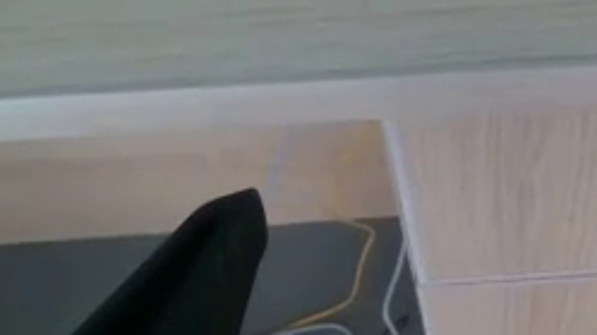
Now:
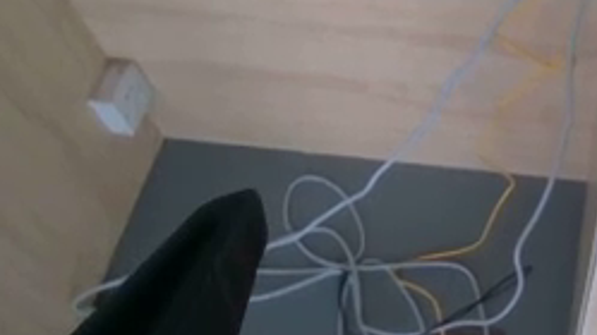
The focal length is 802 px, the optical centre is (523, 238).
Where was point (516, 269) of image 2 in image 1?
[388, 325]
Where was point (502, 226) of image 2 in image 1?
[370, 278]
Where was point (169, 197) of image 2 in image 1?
[4, 310]
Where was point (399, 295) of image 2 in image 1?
out of view
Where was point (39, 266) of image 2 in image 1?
out of view
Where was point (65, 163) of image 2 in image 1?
out of view
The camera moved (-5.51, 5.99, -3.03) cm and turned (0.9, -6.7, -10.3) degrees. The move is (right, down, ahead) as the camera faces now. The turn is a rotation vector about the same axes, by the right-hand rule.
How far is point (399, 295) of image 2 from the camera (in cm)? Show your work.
Same point in image 1: out of view, so can't triangulate
Estimated depth: about 111.5 cm
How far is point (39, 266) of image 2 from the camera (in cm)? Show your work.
Same point in image 1: out of view, so can't triangulate
Estimated depth: about 99.7 cm
